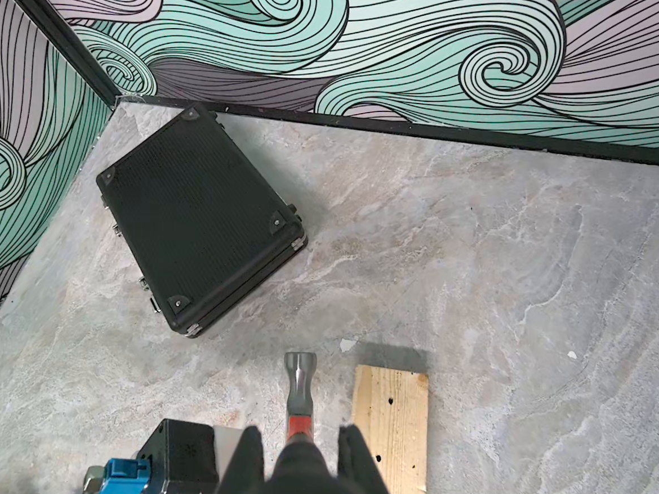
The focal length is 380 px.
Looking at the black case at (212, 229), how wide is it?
0.204 m
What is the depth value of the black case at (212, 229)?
0.521 m
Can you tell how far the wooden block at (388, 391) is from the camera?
0.405 m
